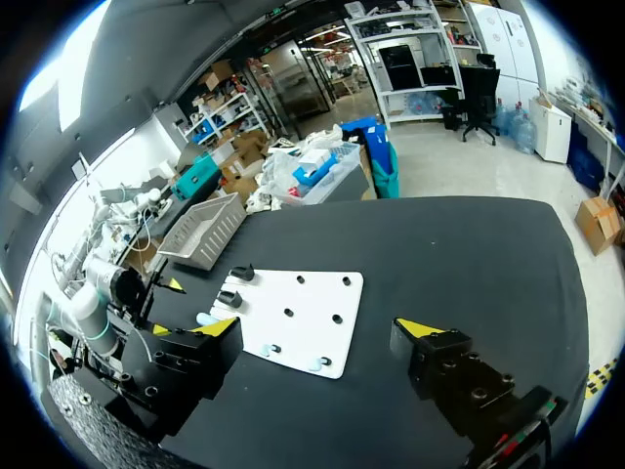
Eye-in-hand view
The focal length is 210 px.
1. I'm checking: the spot at (324,347) further than 20cm from the camera? Answer yes or no.
yes
2. Camera distance of the spot at (174,144) (cm)? Round it.
It's roughly 358cm from the lens.
3. Which is at less depth: the spot at (160,150) or the spot at (373,317)?
Going with the spot at (373,317).
4. Depth estimate for the spot at (283,233), please. In cm, please. Round it.
That's 47cm.
5. The spot at (306,75) — depth (cm)? Round it.
The camera is 400cm from the spot at (306,75).
6. What's the distance from my viewpoint to the spot at (174,358) (cm)? Round it.
6cm or so.
7. Please compute the straight-line distance between the spot at (306,75) and the spot at (373,317). In cm, please. Round it.
Approximately 585cm.
8. Distance from the spot at (324,347) to the spot at (160,150) (cm)? Round it.
Around 537cm.
